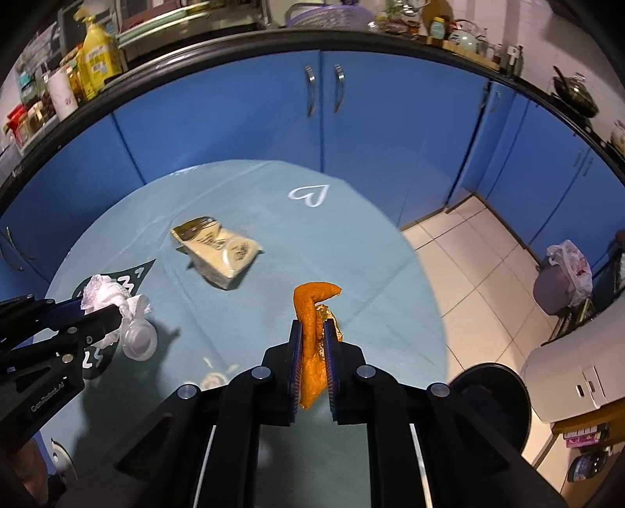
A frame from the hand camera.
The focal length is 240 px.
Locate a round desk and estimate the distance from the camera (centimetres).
(x=352, y=235), 24.5 cm
